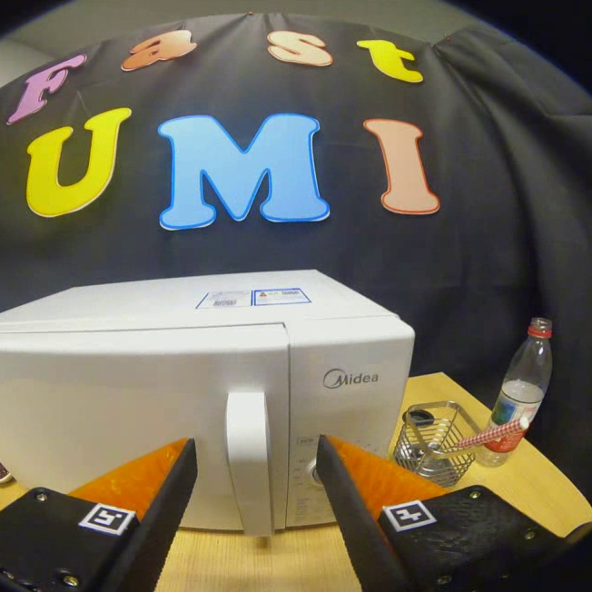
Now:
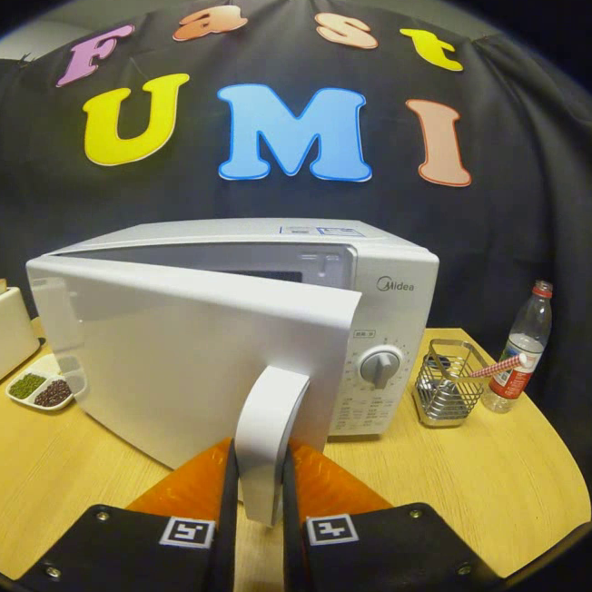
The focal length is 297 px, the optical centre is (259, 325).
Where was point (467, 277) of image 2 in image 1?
[445, 313]
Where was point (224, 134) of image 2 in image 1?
[166, 177]
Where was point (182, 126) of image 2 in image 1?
[122, 169]
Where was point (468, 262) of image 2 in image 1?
[445, 297]
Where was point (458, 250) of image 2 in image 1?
[433, 285]
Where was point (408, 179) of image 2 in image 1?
[370, 212]
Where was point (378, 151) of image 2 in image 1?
[335, 182]
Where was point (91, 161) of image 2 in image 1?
[32, 211]
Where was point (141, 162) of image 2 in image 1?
[79, 213]
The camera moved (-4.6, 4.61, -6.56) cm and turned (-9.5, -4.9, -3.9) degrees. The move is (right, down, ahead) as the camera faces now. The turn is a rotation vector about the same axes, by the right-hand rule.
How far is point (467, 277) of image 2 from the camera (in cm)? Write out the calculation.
Same point in image 1: (445, 313)
Lens distortion: too large to triangulate
Depth by eye ~ 58.3 cm
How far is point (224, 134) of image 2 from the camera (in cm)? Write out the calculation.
Same point in image 1: (166, 177)
Lens distortion: too large to triangulate
Depth by eye ~ 54.1 cm
